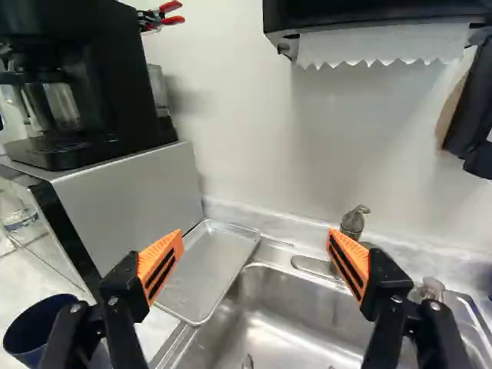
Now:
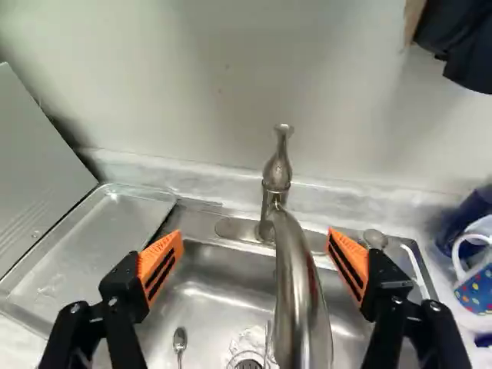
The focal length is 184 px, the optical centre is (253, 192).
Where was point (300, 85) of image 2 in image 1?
[368, 168]
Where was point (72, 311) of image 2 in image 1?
on the gripper
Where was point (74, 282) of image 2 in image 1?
[193, 283]
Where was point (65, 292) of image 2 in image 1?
[187, 289]
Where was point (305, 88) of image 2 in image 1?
[371, 170]
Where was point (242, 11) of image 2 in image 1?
[337, 131]
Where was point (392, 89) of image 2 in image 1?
[432, 175]
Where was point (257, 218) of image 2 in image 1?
[327, 260]
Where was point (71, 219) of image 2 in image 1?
[187, 240]
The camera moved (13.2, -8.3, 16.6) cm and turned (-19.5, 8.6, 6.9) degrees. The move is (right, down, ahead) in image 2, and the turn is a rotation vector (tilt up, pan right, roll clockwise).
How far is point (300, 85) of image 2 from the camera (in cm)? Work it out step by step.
Same point in image 1: (368, 168)
Lens distortion: small
Corrected for the turn = (368, 168) rotated by (19.5, -8.6, -6.9) degrees = (336, 90)
Disparity in x = 336 − 300 = 36 px
Pixels from centre = 336 − 253 = 83 px
Depth = (focal length × move right − pixels from centre × move ahead) ÷ disparity = (184 × 13.2 − 83 × 16.6) ÷ 36 = (2428.8 − 1377.8) ÷ 36 = 1051 ÷ 36 = 29.2 cm
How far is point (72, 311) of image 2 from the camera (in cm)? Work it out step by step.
Same point in image 1: it moves with the camera, so can't triangulate
Depth ≈ 9.7 cm
